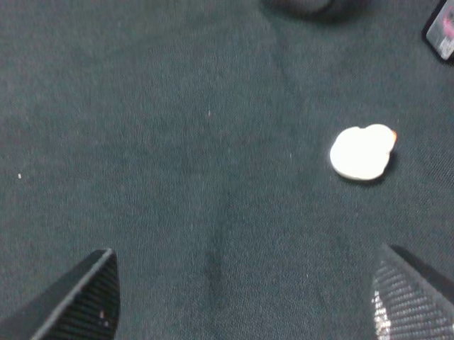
how far from the white duck toy are the gripper tips right now
Answer in cm.

24.5 cm

